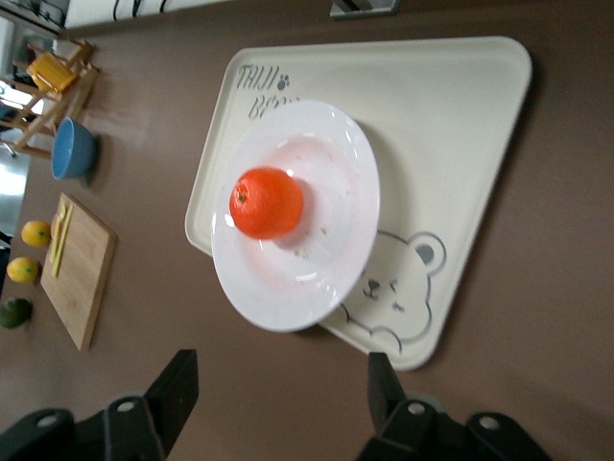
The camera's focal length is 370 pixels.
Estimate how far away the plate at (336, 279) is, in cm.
36.5
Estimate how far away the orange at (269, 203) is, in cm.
36.5
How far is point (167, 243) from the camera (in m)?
0.568
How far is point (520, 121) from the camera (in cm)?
26.6
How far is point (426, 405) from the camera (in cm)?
11.2
